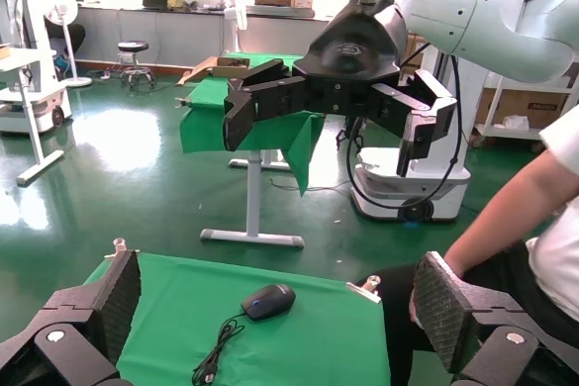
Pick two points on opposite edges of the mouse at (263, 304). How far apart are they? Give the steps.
True span ~ 10.5 cm
Edges: (245, 313), (293, 290)
Span in pixels = sqrt((293 - 245)**2 + (313 - 290)**2) = 53 px
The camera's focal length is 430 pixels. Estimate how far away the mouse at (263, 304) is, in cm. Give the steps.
Depth = focal length * true span / span in pixels = 430 * 10.5 / 53 = 85.2 cm
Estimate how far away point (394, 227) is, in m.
2.789
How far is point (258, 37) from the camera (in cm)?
551.2
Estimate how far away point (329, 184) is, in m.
3.304
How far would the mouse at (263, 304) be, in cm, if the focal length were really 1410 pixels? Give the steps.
Depth = focal length * true span / span in pixels = 1410 * 10.5 / 53 = 279.3 cm
